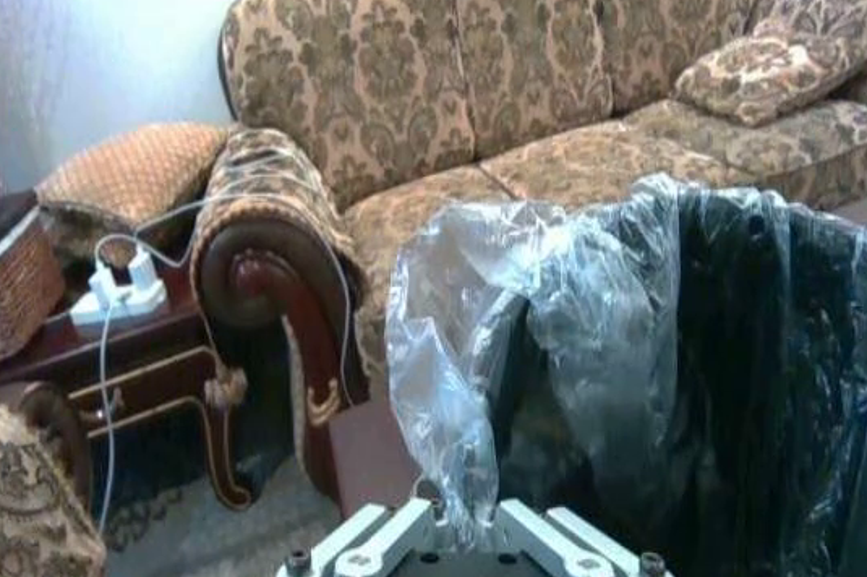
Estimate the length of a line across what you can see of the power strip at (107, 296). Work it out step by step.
Actual size ≈ 21.3 cm
Edge pixels: (70, 313), (156, 275)
Apparent size = sqrt((156 - 70)^2 + (313 - 275)^2) = 94 px
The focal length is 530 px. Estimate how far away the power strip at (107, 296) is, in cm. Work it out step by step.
Distance = focal length * actual size / apparent size = 530 * 21.3 / 94 = 120.1 cm
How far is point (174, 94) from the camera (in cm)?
182.6
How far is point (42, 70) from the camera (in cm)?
169.3
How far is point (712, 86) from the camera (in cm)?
172.3
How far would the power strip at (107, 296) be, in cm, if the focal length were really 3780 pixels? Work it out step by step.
Distance = focal length * actual size / apparent size = 3780 * 21.3 / 94 = 856.5 cm
